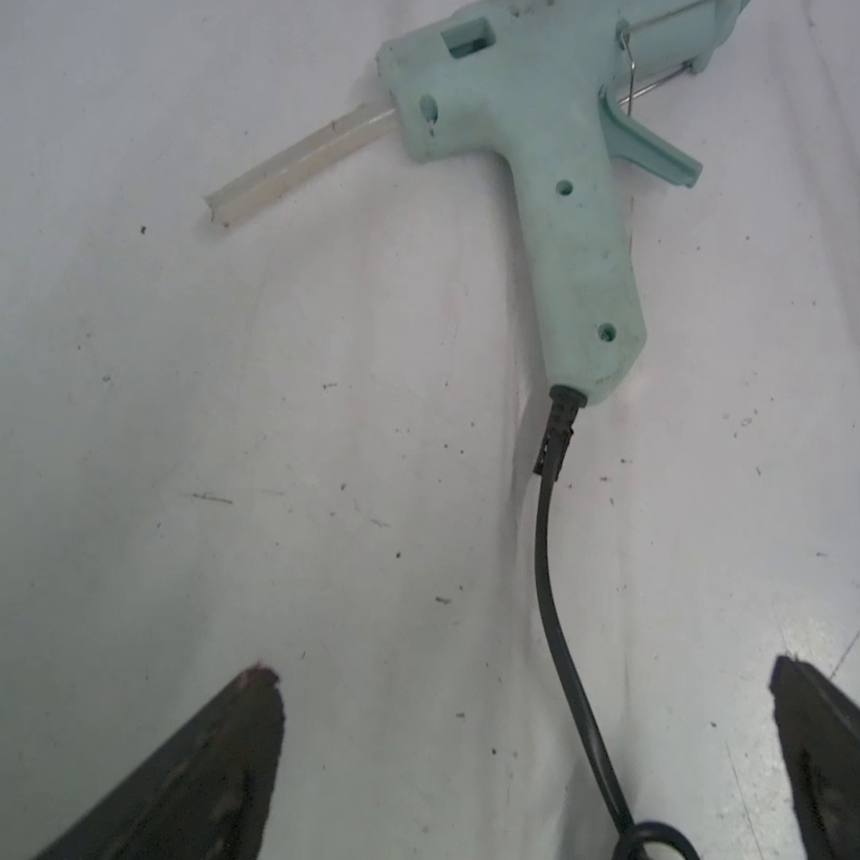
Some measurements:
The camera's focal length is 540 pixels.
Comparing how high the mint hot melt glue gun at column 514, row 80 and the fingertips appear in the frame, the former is higher.
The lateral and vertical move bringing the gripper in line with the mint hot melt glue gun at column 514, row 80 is 0.3 cm right and 9.0 cm up.
